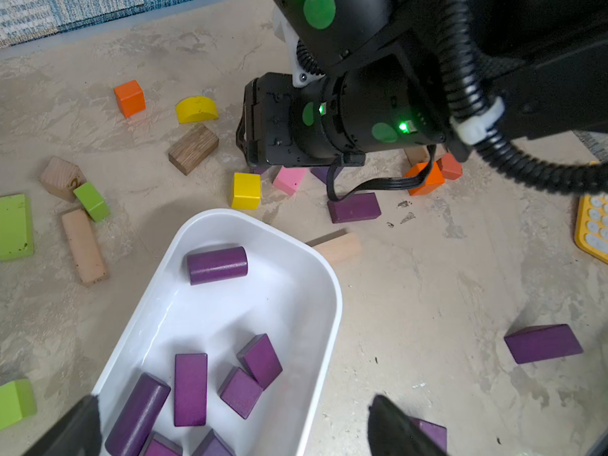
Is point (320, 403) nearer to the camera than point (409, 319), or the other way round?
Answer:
point (320, 403)
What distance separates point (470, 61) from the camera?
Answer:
137 mm
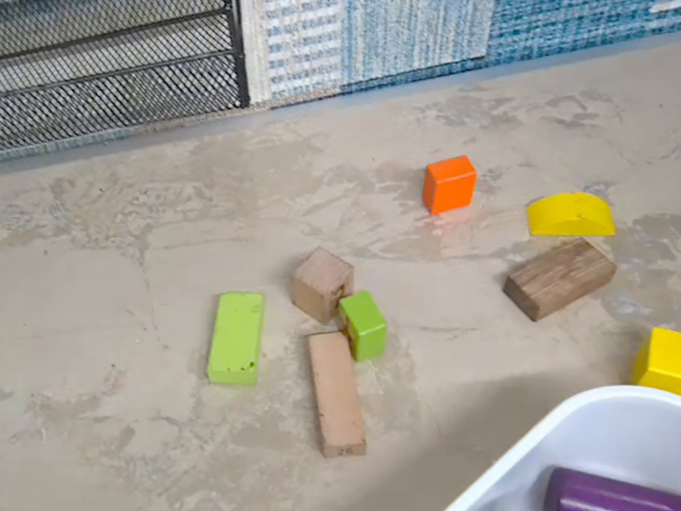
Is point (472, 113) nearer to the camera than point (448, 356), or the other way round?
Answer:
point (448, 356)
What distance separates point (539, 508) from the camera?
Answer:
345 mm
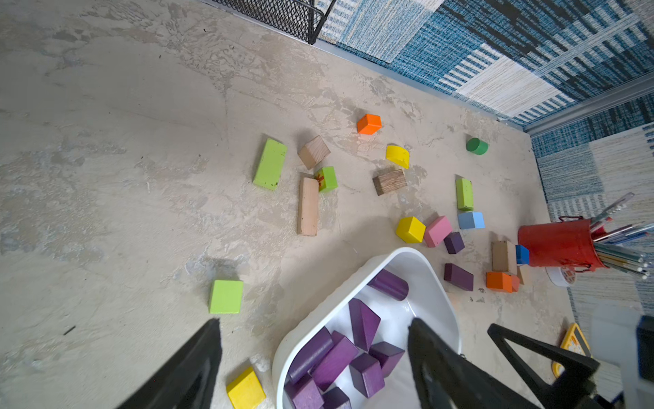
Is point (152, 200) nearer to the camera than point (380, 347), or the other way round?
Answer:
point (152, 200)
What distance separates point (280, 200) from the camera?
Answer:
307 mm
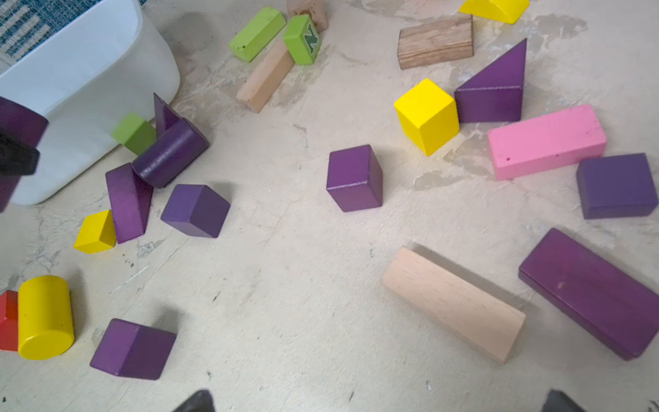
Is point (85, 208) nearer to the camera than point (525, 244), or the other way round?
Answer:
point (525, 244)
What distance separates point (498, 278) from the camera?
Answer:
173 mm
